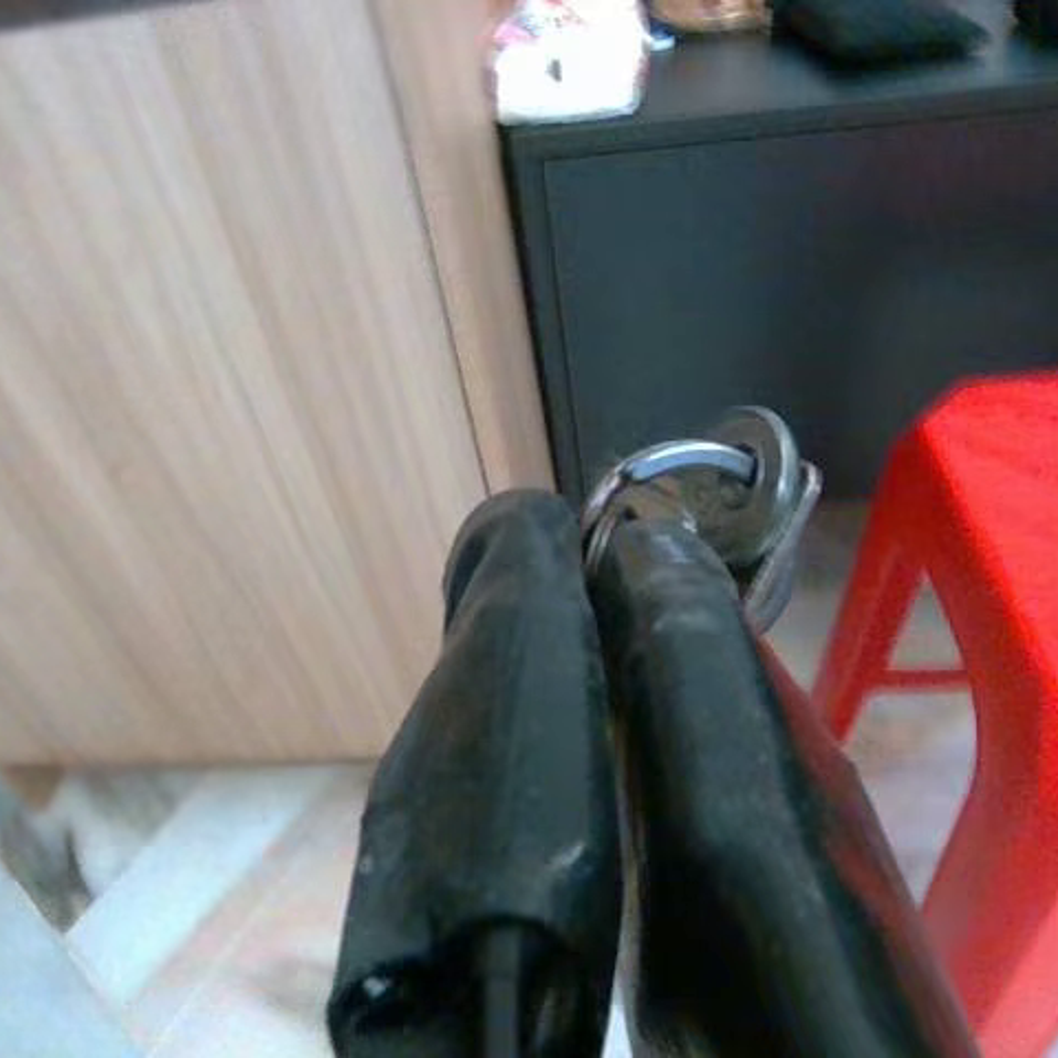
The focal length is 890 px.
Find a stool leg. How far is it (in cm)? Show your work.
Location: (884, 578)
Endpoints: (839, 613), (898, 633)
Apparent size = √((898 - 839)² + (633 - 613)²) = 62 px
Physical size ≈ 4.3 cm
Depth = focal length · physical size / apparent size = 890 · 4.3 / 62 = 61.7 cm
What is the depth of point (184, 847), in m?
0.865
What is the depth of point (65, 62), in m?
0.417
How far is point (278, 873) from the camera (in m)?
0.831
